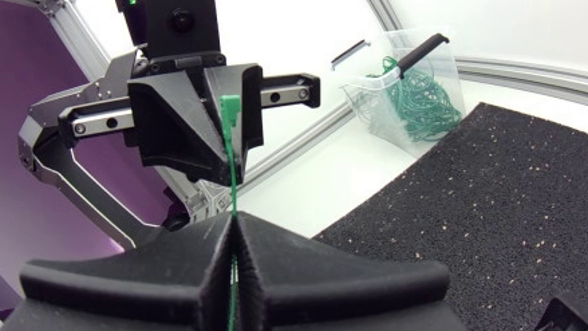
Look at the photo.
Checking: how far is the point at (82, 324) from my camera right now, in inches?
Around 1.2 inches.
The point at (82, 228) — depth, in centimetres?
Around 159.5 centimetres.
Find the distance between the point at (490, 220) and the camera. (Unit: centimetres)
Around 31.6 centimetres.
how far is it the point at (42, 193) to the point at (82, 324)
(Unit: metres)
Around 1.990 metres.
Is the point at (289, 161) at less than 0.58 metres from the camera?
No.
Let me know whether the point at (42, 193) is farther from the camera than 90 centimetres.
Yes.
